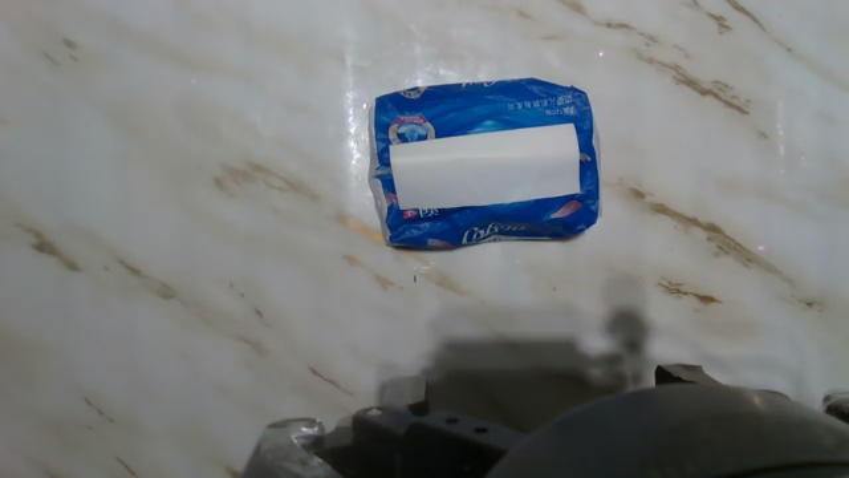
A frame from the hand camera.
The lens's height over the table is 42.6 cm.
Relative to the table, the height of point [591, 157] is 4.5 cm.
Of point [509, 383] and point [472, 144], point [509, 383] is lower.
